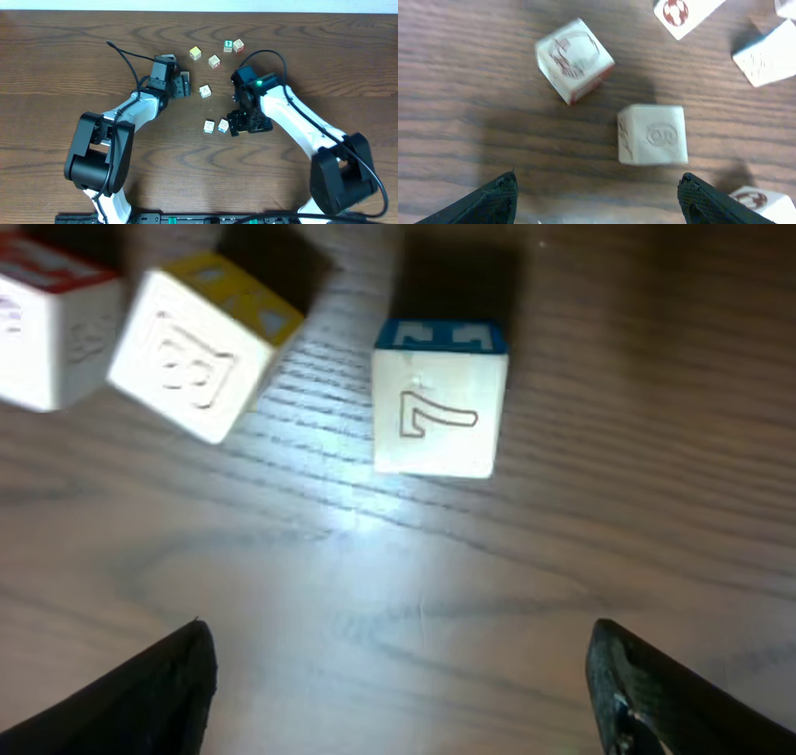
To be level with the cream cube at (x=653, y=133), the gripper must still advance 0.021 m.
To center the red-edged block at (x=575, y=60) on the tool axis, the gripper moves 0.011 m to the left and 0.050 m up.
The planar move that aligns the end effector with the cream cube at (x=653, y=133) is 0.030 m to the right and 0.015 m up.
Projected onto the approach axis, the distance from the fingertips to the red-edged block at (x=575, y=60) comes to 0.036 m.
